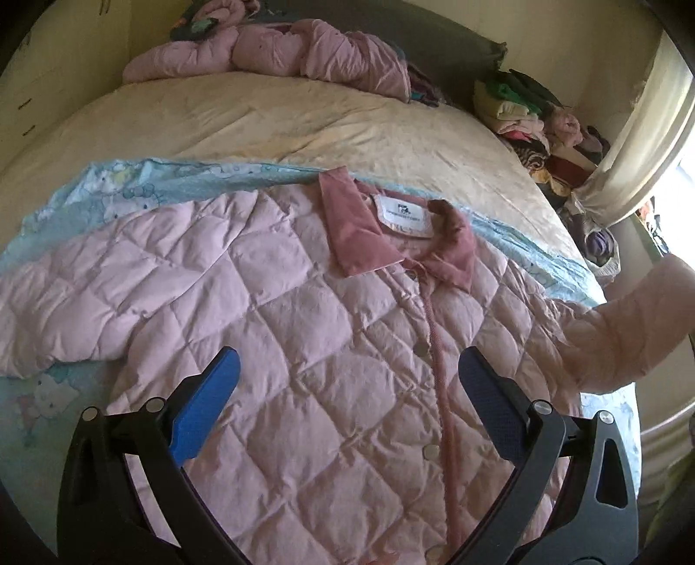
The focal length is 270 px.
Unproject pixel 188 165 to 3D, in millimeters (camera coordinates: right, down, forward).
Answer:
(-266, -187, 363)

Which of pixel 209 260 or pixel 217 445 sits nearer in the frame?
pixel 217 445

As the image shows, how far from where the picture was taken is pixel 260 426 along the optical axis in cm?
16.5

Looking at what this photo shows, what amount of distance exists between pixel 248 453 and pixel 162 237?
221 millimetres

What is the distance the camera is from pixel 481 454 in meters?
0.183

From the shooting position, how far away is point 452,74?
127.6cm

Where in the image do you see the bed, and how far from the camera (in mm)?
[269, 117], 552 mm

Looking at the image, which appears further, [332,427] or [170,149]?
[170,149]

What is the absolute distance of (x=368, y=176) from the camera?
0.454 meters

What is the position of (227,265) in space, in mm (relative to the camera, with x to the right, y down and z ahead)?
(-115, -11, 241)

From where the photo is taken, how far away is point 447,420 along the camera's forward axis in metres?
0.203

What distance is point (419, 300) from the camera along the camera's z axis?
285 millimetres

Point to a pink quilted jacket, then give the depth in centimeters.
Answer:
(269, 330), 22.2 centimeters

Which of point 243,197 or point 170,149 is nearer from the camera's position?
point 243,197

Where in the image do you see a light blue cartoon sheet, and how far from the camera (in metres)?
(130, 191), 0.275 metres

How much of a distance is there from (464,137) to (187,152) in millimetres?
966

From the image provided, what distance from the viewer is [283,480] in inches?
5.53

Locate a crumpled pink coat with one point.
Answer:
(277, 47)

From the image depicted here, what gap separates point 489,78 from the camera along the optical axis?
3.976 ft

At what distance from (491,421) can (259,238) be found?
25.7 cm

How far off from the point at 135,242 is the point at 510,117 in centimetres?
167.0
